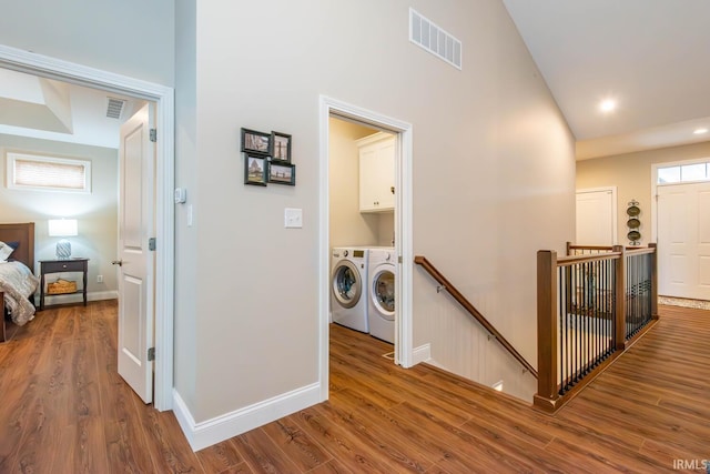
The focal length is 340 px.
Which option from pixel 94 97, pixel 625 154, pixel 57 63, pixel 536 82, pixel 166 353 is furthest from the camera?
pixel 625 154

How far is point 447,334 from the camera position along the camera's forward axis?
3.13 metres

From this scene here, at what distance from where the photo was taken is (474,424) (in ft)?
6.40

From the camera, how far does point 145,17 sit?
2.03 meters

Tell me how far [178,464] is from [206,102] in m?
1.79

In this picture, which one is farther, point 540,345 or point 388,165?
point 388,165

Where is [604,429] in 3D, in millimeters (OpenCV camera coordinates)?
(1413, 1089, 1930)

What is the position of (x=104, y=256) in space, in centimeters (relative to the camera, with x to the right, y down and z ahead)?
(-416, 33, 566)

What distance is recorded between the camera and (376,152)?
427 centimetres

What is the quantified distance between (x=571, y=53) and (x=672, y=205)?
12.4 feet

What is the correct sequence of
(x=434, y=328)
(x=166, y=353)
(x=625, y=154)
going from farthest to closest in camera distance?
(x=625, y=154) > (x=434, y=328) > (x=166, y=353)

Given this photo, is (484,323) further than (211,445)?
Yes

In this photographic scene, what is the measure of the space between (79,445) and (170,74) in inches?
84.3

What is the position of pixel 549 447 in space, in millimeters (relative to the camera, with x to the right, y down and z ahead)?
(995, 1077, 1738)

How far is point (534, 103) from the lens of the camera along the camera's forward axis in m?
4.45

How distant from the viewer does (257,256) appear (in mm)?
1948

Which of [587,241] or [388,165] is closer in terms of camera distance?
[388,165]

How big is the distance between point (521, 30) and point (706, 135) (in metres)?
3.90

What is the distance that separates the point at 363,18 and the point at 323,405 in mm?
2682

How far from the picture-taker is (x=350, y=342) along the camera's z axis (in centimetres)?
346

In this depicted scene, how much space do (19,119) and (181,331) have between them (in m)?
3.94

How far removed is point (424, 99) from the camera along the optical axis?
9.62 ft

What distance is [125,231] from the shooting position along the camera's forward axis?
2.53 metres
